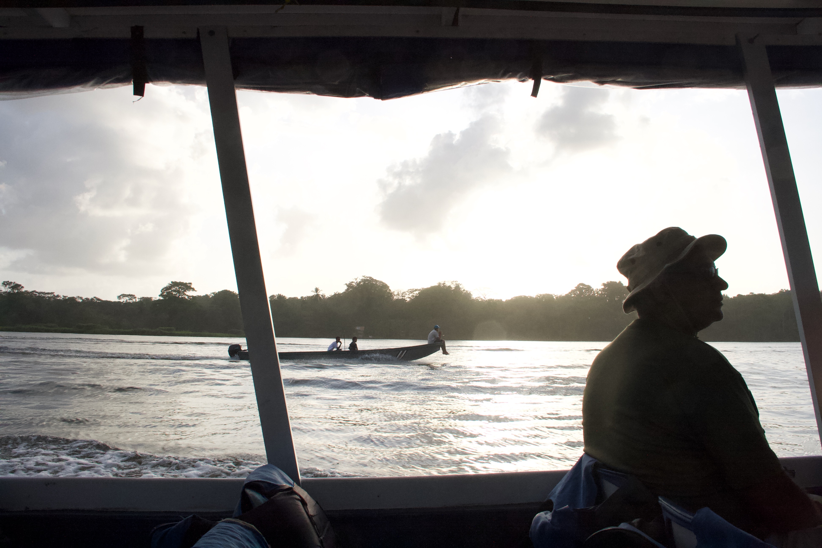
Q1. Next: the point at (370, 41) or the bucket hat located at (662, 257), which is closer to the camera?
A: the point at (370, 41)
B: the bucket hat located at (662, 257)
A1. B

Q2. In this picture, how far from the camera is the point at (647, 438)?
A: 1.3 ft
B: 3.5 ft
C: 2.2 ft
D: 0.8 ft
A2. B

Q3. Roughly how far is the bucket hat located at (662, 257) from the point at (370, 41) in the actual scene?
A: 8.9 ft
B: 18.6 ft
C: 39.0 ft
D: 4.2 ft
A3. D

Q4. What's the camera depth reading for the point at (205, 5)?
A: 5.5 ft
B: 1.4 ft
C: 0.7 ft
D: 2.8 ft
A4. A

